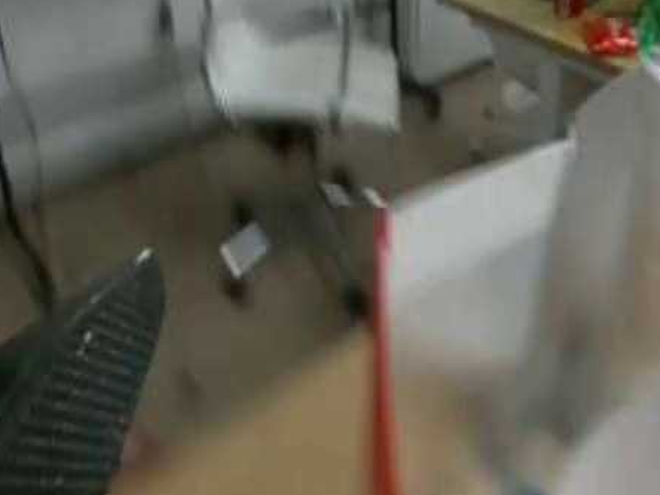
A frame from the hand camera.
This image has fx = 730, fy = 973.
Query: Work out whether pixel 330,217 or pixel 296,419 is the more distant one. Use a full sentence.
Result: Ranking pixel 330,217 and pixel 296,419 by depth, the farther comes out as pixel 330,217.
Query: From the camera, how far is pixel 180,182 (m)? Use a full sentence.
Result: From the viewpoint of this photo, pixel 180,182 is 2.44m away.
Query: Ranking pixel 222,280 and pixel 238,150 by distance from the camera, which comes out farther? Use a full sentence.
Result: As for pixel 222,280 and pixel 238,150, the farther away is pixel 238,150.
Query: Pixel 225,223 — depth (m)? Use a full sentence.
Result: In camera coordinates, pixel 225,223 has a depth of 2.33m.
Query: Depth estimate for pixel 311,403, please. Answer in m. Use a full sentence.
Result: Along the camera's viewing axis, pixel 311,403 is 0.62m out.
Query: How far is pixel 225,223 from pixel 330,217 (m)? Use a full sentence.
Result: From pixel 225,223 to pixel 330,217 it is 0.32m.
